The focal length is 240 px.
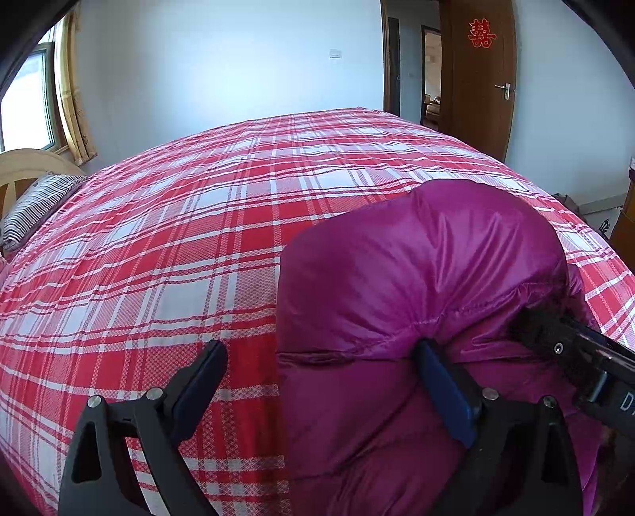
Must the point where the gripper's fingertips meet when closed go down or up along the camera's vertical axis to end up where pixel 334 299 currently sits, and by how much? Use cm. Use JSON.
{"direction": "up", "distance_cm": 2.3}

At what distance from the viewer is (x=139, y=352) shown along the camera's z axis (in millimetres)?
131

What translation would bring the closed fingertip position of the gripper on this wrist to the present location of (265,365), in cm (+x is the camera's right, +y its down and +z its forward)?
(-3.0, 1.8, 0.0)

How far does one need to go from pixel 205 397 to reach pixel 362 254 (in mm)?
96

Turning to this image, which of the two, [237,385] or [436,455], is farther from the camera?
[237,385]

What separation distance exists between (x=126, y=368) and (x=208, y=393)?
9.2cm

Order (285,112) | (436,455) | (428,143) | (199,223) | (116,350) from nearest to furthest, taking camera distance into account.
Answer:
(436,455), (116,350), (199,223), (428,143), (285,112)

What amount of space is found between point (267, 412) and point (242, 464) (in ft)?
0.109

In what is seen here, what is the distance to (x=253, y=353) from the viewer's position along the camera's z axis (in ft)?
0.446

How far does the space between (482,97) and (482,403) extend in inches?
95.75

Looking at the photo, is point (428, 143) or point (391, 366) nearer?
point (391, 366)

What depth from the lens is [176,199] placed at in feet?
0.976

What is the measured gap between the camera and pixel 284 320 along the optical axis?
117mm

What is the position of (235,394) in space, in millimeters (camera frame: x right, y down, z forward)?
(-46, 68, 118)

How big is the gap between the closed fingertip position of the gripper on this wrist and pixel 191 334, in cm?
8.6

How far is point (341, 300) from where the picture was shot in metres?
0.112

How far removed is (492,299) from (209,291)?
18.6 centimetres

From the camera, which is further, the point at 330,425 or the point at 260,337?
the point at 260,337

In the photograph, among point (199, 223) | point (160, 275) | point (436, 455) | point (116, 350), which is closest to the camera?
point (436, 455)

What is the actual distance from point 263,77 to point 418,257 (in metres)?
2.023

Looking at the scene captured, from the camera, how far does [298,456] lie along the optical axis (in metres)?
0.089

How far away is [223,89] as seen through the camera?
1.380 m

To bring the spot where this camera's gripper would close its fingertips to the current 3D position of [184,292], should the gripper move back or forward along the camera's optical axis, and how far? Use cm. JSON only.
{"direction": "forward", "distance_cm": 3.9}

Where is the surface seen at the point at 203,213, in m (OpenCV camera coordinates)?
(-0.131, -0.067, 0.251)

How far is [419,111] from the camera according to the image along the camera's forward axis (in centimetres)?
292.4

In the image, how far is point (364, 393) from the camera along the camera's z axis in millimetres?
101

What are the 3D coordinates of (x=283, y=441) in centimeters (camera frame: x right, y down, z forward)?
(-1.8, 8.4, 10.0)
